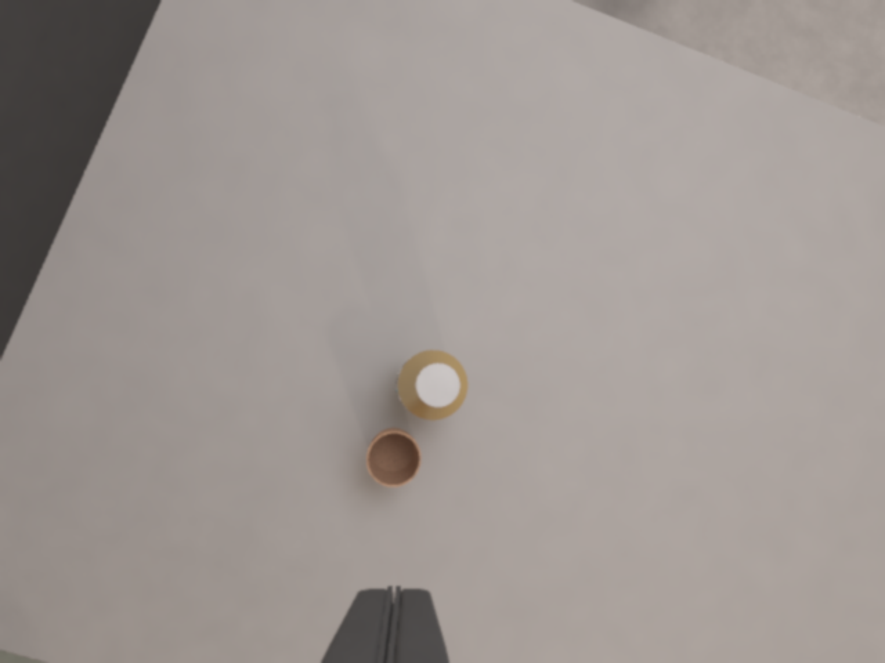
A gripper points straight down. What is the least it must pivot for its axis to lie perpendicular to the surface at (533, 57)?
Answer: Approx. 0°
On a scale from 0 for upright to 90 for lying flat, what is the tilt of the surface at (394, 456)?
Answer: Approx. 90°
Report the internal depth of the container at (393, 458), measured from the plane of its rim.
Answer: Approx. 2.1 inches
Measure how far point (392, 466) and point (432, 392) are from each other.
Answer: Approx. 5.5 inches
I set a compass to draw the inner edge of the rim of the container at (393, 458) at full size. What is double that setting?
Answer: Approx. 1.6 inches
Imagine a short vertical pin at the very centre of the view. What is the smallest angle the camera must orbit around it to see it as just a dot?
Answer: Approx. 9°
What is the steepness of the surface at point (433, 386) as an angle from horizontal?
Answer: Approx. 0°
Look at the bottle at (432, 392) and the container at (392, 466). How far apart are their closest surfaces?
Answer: Approx. 0.7 inches
